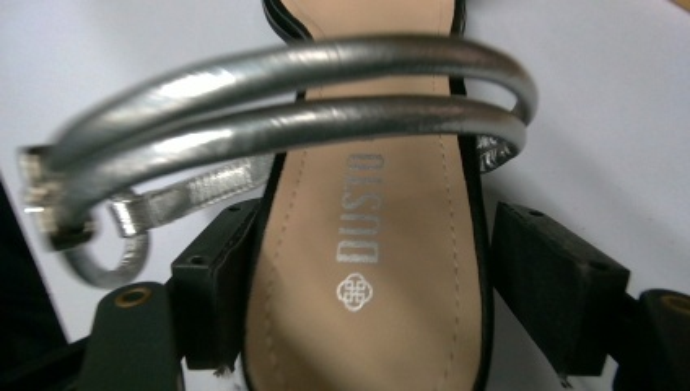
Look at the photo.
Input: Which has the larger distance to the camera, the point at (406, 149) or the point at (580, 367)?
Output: point at (406, 149)
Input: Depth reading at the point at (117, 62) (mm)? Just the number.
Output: 170
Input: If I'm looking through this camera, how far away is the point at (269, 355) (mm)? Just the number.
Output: 64
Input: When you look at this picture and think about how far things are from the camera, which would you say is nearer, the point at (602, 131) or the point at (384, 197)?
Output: point at (384, 197)
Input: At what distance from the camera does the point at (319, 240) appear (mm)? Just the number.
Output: 84
